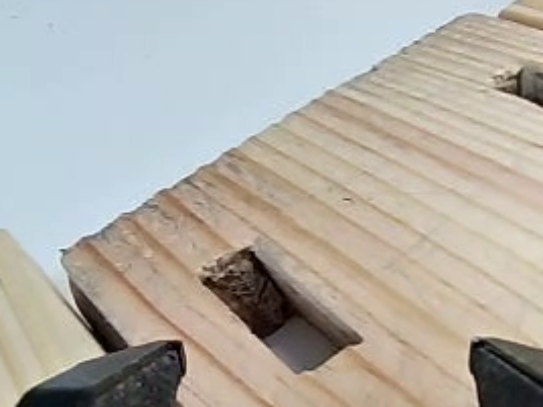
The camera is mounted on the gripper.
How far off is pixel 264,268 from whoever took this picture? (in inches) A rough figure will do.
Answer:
I'd say 5 inches.
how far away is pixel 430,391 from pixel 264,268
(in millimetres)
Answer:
Best guess: 49 millimetres.
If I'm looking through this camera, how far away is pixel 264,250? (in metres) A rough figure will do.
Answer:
I'd say 0.14 metres.
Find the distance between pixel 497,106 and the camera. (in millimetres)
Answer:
It's roughly 160 millimetres from the lens.
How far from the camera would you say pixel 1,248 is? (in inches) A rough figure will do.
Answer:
Pixel 1,248 sits about 6 inches away.
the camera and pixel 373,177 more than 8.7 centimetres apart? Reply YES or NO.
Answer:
YES.
